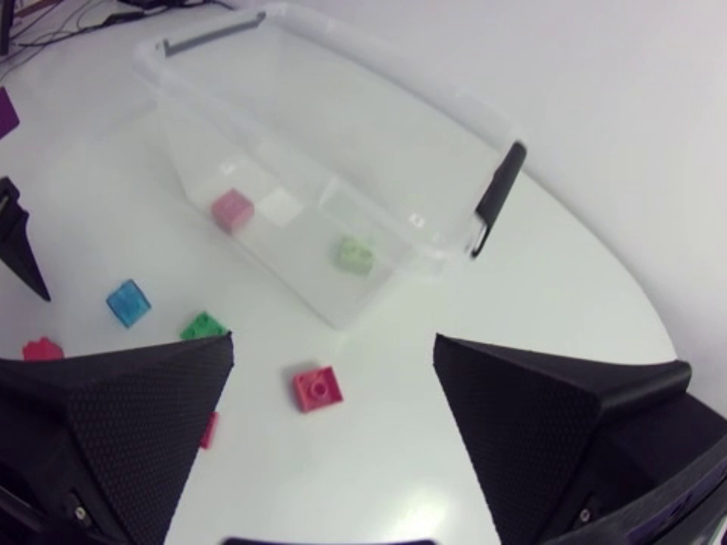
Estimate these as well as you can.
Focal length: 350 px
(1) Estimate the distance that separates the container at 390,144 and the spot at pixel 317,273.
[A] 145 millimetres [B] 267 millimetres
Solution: [A]
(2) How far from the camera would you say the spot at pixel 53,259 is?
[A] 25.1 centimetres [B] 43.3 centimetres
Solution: [A]
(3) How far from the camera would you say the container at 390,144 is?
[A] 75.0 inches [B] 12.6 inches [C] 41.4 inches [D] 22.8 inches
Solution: [B]
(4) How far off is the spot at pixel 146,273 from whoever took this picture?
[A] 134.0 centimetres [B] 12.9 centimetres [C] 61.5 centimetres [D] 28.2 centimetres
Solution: [D]
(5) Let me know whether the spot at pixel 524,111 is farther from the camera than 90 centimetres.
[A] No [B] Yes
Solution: [A]
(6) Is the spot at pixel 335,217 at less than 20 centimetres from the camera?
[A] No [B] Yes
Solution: [B]
